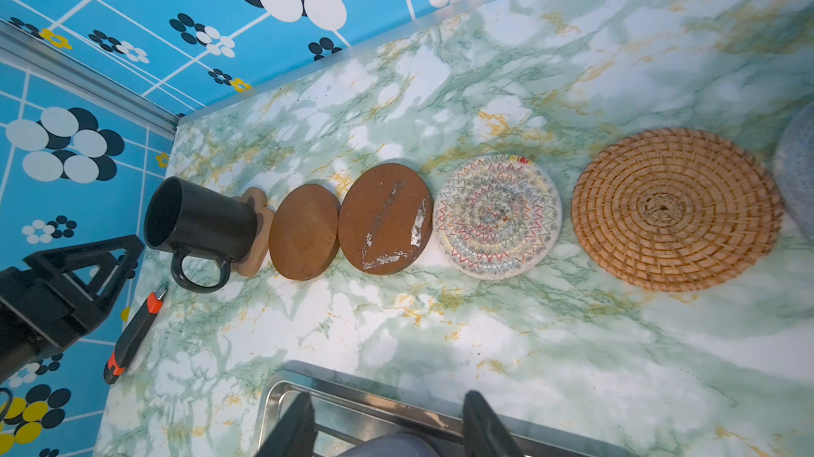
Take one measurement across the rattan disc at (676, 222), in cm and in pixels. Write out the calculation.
Real size: about 10.5 cm
Edge pixels: (676, 129), (676, 291)
Size in the image = 291 - 129 = 162 px
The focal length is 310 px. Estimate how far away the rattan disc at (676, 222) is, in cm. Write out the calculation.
Depth = focal length * real size / size in the image = 310 * 10.5 / 162 = 20.1 cm
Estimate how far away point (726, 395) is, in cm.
18.3
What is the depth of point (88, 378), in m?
0.570
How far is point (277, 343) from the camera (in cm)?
36.5
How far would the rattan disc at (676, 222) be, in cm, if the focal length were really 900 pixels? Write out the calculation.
Depth = focal length * real size / size in the image = 900 * 10.5 / 162 = 58.3 cm
